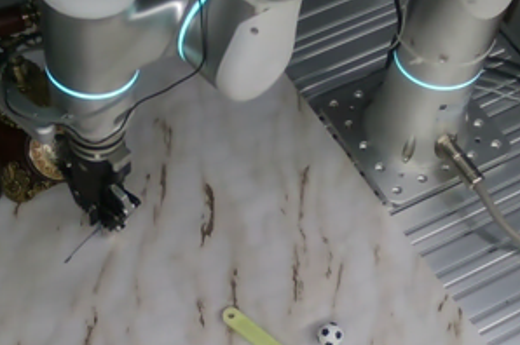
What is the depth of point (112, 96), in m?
0.87
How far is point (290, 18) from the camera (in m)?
0.79
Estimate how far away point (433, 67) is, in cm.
105.6
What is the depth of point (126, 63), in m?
0.84
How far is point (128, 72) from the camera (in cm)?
85.8
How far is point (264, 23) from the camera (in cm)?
77.6
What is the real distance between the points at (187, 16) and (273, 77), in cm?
10.9
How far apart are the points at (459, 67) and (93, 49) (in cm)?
50.4
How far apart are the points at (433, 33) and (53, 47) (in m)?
0.48
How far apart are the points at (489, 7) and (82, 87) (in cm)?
49.5
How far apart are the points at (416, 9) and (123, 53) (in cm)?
41.1
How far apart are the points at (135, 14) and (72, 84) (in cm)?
10.8
